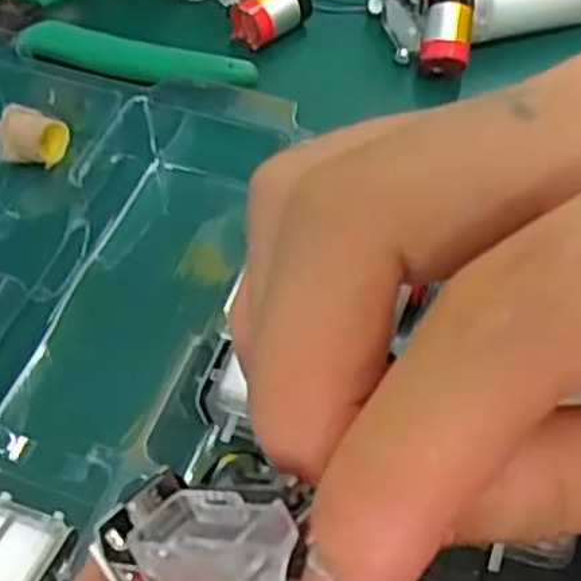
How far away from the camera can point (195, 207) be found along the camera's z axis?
28.5cm

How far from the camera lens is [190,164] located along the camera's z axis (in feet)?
0.926

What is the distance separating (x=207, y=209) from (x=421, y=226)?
18.1 cm

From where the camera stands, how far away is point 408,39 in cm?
31.9

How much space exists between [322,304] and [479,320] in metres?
0.022

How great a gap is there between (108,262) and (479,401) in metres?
0.211

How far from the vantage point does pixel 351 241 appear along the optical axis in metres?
0.107

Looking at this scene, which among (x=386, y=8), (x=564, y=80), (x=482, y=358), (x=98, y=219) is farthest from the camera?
(x=386, y=8)

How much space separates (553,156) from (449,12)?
8.19 inches

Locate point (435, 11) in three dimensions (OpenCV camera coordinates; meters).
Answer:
(0.051, -0.099, 0.306)

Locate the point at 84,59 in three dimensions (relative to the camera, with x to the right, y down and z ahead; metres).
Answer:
(-0.076, -0.084, 0.314)

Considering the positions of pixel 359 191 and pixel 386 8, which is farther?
pixel 386 8

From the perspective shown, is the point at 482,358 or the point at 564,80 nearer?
the point at 482,358

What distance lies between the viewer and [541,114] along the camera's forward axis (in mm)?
114

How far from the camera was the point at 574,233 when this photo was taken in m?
0.096

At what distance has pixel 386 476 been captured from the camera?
0.310 feet

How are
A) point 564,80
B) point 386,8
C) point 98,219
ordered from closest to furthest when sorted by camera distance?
1. point 564,80
2. point 98,219
3. point 386,8

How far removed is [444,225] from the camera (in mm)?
110

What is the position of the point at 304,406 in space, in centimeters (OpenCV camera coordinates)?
(0.2, 1.5, 10.9)

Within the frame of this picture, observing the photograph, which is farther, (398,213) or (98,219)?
(98,219)

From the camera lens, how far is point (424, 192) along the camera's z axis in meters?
0.108

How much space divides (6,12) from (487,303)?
29.0 centimetres
